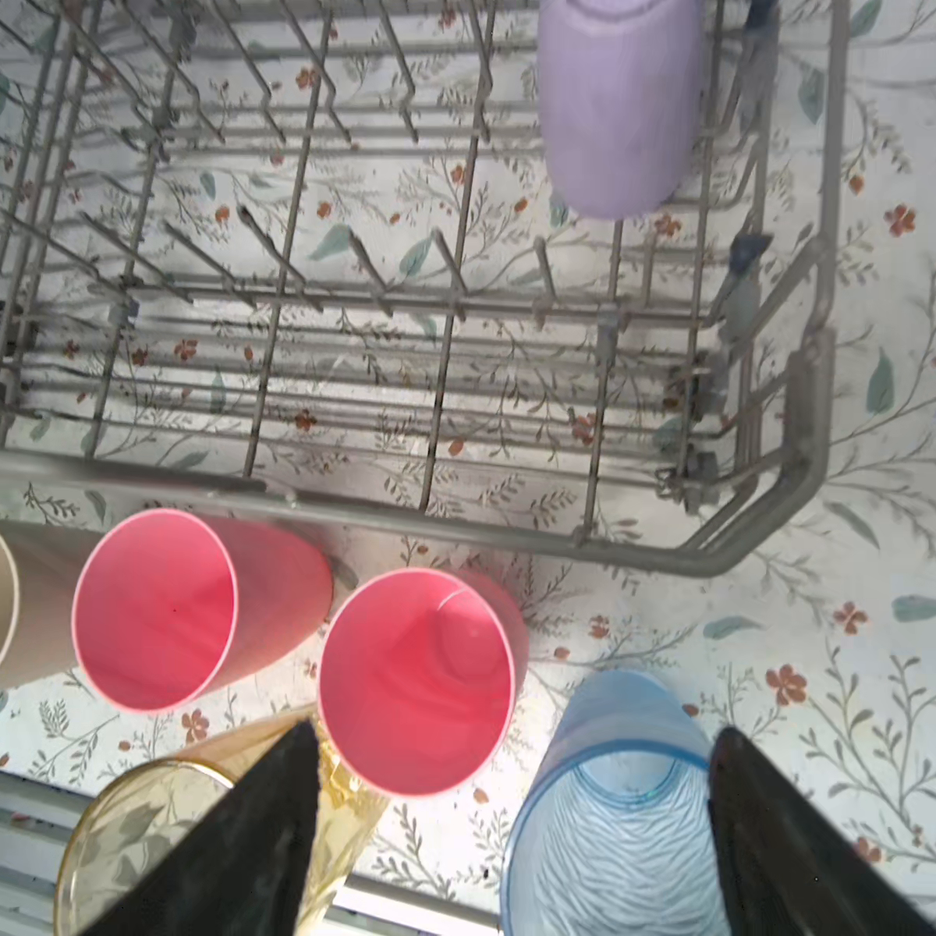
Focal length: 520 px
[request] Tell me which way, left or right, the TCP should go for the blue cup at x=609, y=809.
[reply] right
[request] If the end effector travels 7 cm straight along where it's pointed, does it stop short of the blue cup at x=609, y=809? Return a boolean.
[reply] True
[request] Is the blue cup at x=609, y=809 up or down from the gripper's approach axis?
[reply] Down
